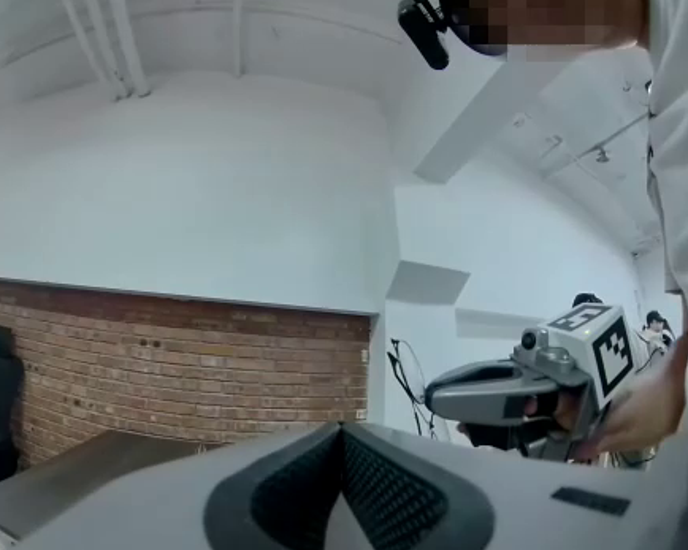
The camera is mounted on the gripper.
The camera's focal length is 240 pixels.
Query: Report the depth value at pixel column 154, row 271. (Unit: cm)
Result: About 90.0 centimetres from the camera.
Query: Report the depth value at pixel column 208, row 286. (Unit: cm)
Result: About 95.2 centimetres from the camera.
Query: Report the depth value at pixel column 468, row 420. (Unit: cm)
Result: About 15.4 centimetres from the camera.
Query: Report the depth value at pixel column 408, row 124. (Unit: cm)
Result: About 128.4 centimetres from the camera.
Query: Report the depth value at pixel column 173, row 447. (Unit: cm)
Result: About 72.3 centimetres from the camera.
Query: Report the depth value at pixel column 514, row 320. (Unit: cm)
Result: About 142.3 centimetres from the camera.
